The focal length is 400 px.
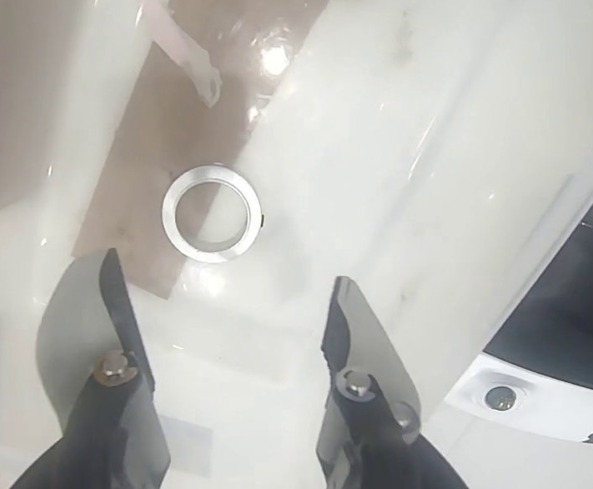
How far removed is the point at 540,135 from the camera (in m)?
0.220

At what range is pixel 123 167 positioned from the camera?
0.656 feet

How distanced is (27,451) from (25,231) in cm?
11.6

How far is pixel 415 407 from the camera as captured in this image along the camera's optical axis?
0.091m

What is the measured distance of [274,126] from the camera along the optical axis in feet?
0.668

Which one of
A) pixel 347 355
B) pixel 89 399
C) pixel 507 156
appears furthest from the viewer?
pixel 507 156

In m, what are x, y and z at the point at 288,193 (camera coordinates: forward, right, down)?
(0.216, -0.004, -0.026)

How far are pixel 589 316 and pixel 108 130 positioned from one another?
0.749m

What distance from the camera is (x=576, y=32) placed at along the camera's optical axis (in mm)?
206

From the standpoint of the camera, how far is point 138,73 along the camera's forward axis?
188 mm

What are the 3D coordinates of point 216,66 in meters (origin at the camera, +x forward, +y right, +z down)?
(0.192, -0.038, -0.083)

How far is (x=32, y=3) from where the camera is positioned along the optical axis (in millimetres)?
153

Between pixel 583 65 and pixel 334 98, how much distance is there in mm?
121

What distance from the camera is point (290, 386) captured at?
24.9cm

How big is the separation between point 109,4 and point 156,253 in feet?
0.393

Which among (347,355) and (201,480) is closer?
(347,355)

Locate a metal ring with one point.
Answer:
[211, 225]

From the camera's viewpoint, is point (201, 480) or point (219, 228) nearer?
point (201, 480)
